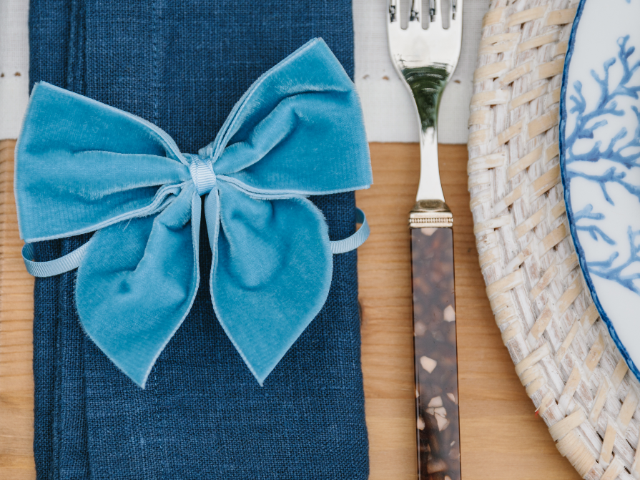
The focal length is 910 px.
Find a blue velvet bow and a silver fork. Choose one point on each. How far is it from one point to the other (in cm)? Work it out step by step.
Blue velvet bow: pixel (164, 209), depth ≈ 28.3 cm
Silver fork: pixel (432, 244), depth ≈ 30.7 cm
Gap across the image ≈ 8.6 cm
Depth gap = 30.7 - 28.3 = 2.4 cm
Straight-line distance = sqrt(gap across the image^2 + depth gap^2) = sqrt(8.6^2 + 2.4^2) = 8.9 cm
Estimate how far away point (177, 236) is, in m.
0.285
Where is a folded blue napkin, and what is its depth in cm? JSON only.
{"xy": [199, 401], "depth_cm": 29.4}
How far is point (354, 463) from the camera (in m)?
0.296
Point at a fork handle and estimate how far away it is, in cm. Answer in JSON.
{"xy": [436, 389], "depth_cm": 30.1}
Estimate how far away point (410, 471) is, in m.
0.310
